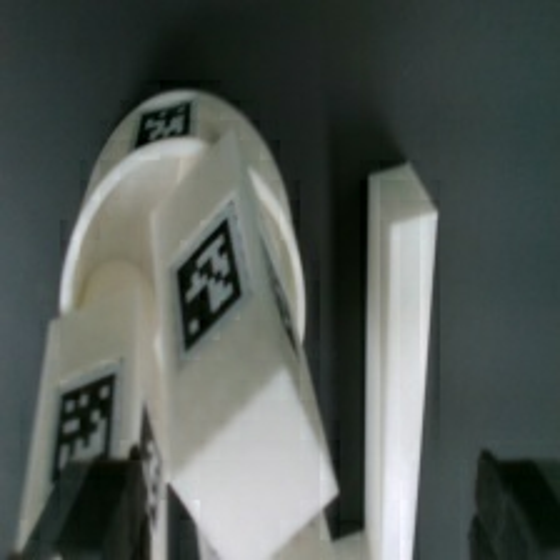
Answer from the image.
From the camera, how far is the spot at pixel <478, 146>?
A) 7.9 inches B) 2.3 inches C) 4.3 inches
A
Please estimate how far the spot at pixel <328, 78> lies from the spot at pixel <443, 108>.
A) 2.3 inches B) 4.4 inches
A
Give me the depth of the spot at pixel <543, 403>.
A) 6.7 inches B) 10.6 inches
B
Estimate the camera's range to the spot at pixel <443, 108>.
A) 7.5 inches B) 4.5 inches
A
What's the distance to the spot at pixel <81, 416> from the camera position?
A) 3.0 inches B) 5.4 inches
B
